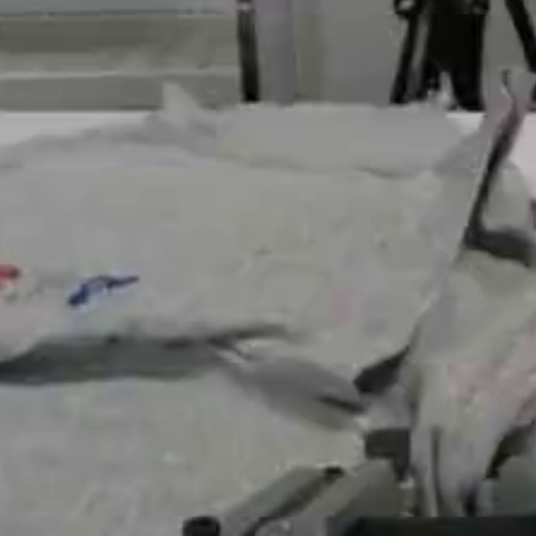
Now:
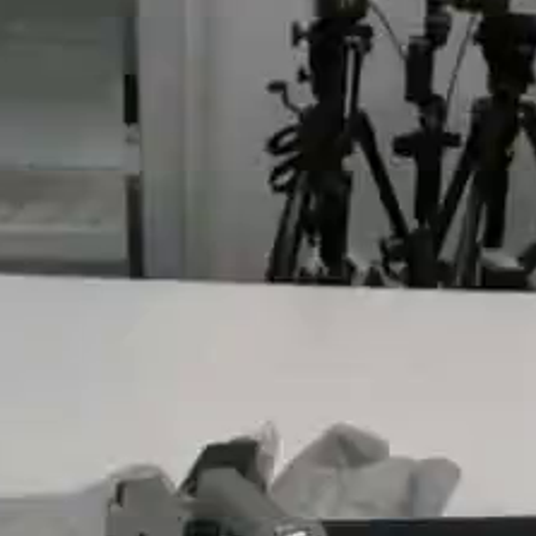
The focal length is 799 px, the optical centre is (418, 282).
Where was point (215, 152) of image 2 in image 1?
out of view
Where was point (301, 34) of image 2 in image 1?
out of view
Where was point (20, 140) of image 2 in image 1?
out of view
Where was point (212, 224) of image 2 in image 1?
[324, 73]
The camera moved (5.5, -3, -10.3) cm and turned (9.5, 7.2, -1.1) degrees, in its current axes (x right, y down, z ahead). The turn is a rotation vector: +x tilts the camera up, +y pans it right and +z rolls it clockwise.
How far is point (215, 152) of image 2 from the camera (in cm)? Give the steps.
Same point in image 1: out of view, so can't triangulate
Depth by eye: about 154.3 cm
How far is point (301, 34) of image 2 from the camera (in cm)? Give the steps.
Same point in image 1: out of view, so can't triangulate
Depth by eye: about 113.4 cm
